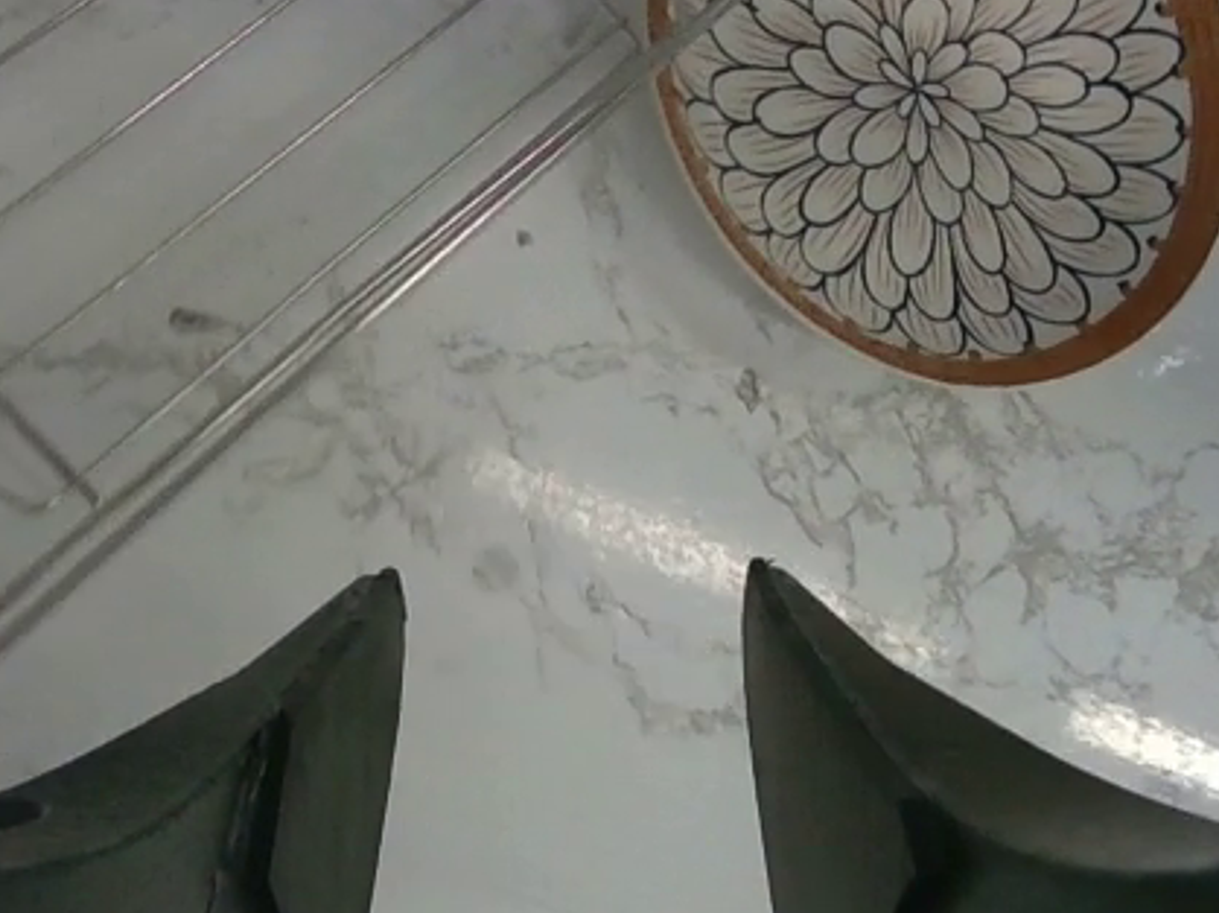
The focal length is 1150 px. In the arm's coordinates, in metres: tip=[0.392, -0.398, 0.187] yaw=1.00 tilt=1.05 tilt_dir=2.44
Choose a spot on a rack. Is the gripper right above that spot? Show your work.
Rack: at (18, 281)
Spot straight below the gripper: (441, 614)
Error right in the image ≈ -0.112 m
Error up in the image ≈ 0.085 m
Image right, in the arm's axes = (cos(yaw), sin(yaw)) = (cos(1.00), sin(1.00)) = (0.540, 0.841)
Image up, in the arm's axes = (-sin(yaw), cos(yaw)) = (-0.841, 0.540)
Move = error right * image right + error up * image up = -0.112 * (0.540, 0.841) + 0.085 * (-0.841, 0.540) = (-0.132, -0.048) m
New position = tip + move = (0.392, -0.398) + (-0.132, -0.048) = (0.260, -0.446) m
Distance to move = sqrt((-0.132)^2 + (-0.048)^2) = 0.140 m
Lined up (within 0.02 m)? 0.140 >= 0.02, so no
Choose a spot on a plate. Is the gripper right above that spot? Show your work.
Plate: at (957, 129)
Spot straight below the gripper: (441, 614)
Error right in the image ≈ 0.167 m
Error up in the image ≈ 0.157 m
Image right, in the arm's axes = (cos(yaw), sin(yaw)) = (cos(1.00), sin(1.00)) = (0.540, 0.841)
Image up, in the arm's axes = (-sin(yaw), cos(yaw)) = (-0.841, 0.540)
Move = error right * image right + error up * image up = 0.167 * (0.540, 0.841) + 0.157 * (-0.841, 0.540) = (-0.042, 0.225) m
New position = tip + move = (0.392, -0.398) + (-0.042, 0.225) = (0.350, -0.173) m
Distance to move = sqrt((-0.042)^2 + 0.225^2) = 0.229 m
Lined up (within 0.02 m)? 0.229 >= 0.02, so no
